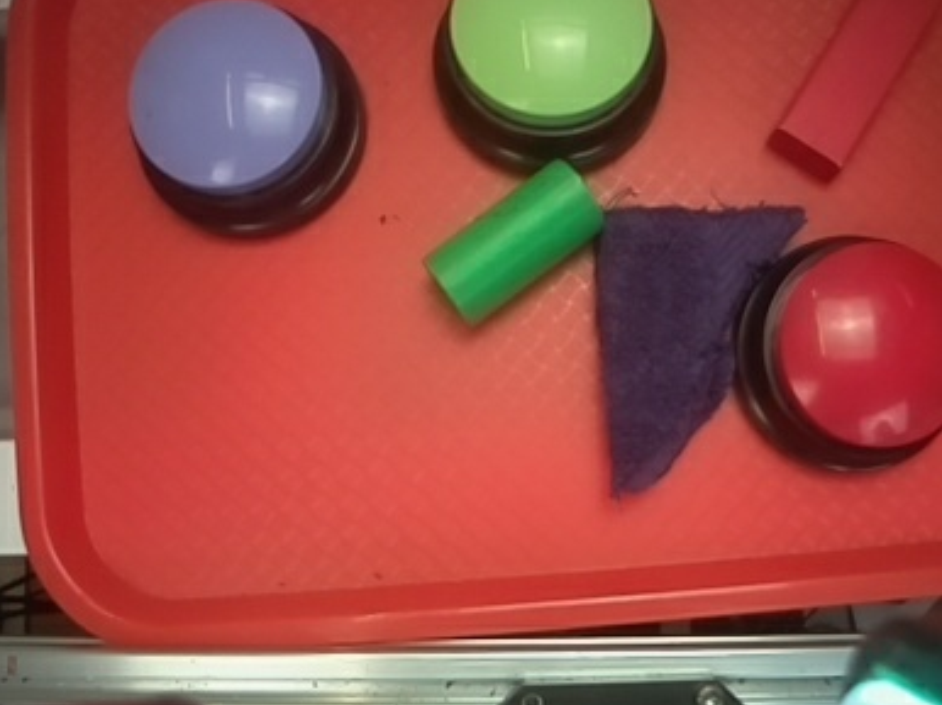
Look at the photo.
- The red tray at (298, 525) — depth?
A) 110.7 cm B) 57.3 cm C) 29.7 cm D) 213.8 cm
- C
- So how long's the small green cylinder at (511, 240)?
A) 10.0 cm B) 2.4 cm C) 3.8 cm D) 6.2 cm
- D
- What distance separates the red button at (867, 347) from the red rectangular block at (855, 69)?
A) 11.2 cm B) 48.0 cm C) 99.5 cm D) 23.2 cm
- A
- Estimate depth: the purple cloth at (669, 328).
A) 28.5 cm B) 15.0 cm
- A
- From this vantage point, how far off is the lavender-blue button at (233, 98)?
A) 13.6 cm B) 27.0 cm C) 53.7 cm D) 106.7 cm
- B
